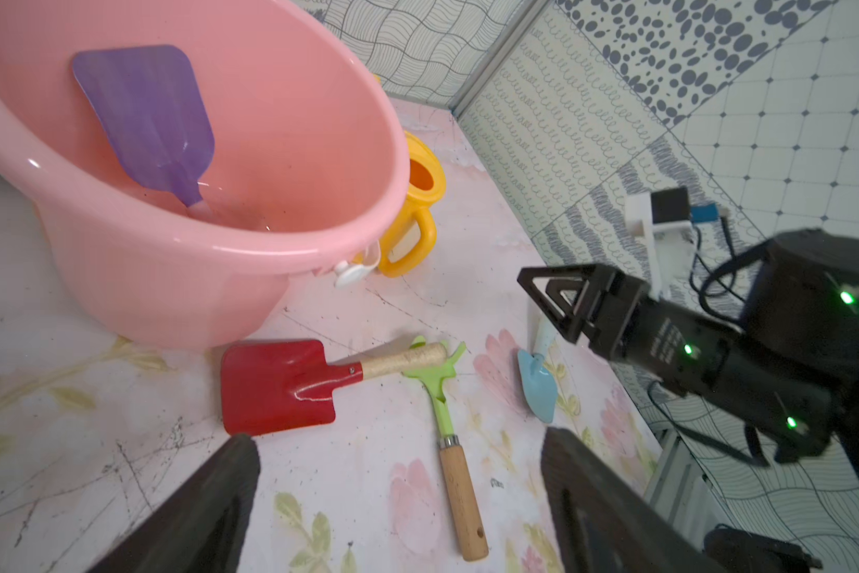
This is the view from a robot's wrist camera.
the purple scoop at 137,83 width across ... 68 millimetres
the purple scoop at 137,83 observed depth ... 231 millimetres
